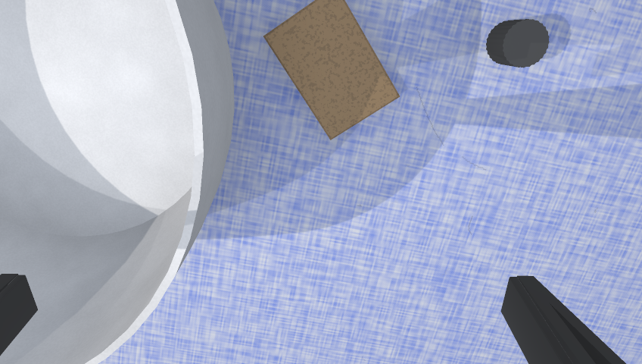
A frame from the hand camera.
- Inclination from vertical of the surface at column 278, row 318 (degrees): 90°
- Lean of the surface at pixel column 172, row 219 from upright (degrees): 14°
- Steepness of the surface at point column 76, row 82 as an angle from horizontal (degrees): 0°
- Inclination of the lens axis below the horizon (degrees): 71°
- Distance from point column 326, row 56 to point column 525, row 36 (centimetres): 8.1 cm
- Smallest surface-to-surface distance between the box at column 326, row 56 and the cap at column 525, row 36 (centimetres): 4.3 cm
